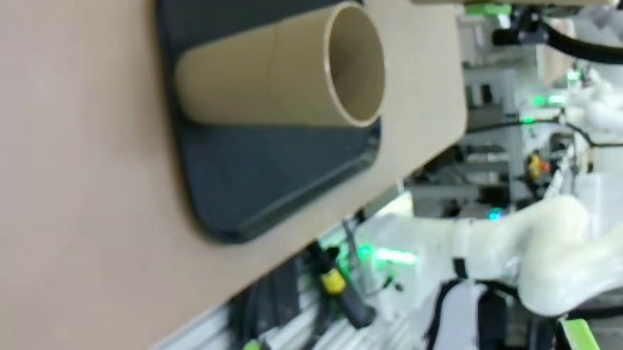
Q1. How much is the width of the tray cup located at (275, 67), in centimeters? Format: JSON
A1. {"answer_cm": 7.2}

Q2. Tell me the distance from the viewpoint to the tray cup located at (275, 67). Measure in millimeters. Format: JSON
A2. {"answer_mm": 337}

